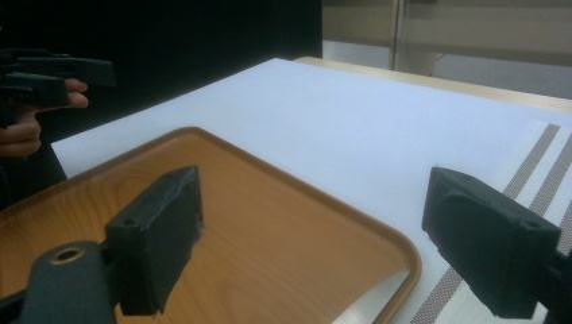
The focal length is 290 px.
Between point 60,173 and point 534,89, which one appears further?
point 534,89

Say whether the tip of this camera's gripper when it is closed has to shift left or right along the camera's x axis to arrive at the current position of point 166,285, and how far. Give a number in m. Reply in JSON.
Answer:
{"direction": "left", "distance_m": 0.038}

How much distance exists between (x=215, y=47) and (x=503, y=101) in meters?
0.585

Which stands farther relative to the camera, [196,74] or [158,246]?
[196,74]

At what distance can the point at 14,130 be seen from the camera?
0.288 m

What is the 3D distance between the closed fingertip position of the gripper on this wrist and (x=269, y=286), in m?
0.145

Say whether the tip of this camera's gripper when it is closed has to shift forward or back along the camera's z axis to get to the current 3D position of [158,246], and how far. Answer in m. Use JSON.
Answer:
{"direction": "back", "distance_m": 0.045}

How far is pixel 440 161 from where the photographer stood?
0.327 m

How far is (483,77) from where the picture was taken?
1478 mm

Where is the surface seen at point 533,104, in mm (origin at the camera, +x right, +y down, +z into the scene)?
(367, -85, 431)

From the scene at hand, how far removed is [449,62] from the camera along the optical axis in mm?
1576

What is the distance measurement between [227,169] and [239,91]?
25.7cm

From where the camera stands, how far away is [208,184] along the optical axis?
13.44 inches

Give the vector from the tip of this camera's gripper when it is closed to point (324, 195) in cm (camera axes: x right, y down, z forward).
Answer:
(2.9, 2.6, 17.6)

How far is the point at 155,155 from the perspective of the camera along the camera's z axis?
15.91 inches

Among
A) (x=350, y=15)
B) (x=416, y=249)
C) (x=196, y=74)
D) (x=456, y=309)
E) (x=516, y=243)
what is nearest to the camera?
(x=516, y=243)

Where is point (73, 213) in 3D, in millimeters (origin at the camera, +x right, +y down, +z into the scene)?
(-236, 58, 324)

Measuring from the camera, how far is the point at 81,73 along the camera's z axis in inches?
12.08

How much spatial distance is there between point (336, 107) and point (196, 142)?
222 mm

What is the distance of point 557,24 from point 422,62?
1.878 ft

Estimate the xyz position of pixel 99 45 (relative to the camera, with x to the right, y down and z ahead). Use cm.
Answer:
(-34.0, -21.3, 53.1)

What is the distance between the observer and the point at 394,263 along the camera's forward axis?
0.745ft

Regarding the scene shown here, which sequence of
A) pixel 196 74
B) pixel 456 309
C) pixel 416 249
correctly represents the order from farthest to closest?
pixel 196 74 > pixel 416 249 > pixel 456 309

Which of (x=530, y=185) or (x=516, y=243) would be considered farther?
(x=530, y=185)

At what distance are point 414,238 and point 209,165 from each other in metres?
0.248

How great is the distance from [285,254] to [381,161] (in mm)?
165

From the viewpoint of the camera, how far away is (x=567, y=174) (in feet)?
0.936
